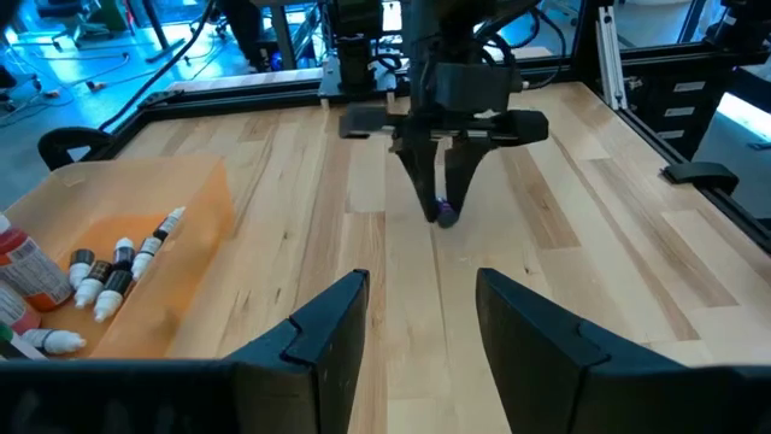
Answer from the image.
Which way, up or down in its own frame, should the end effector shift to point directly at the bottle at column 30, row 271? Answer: down
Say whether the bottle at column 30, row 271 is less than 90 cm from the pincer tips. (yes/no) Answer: yes
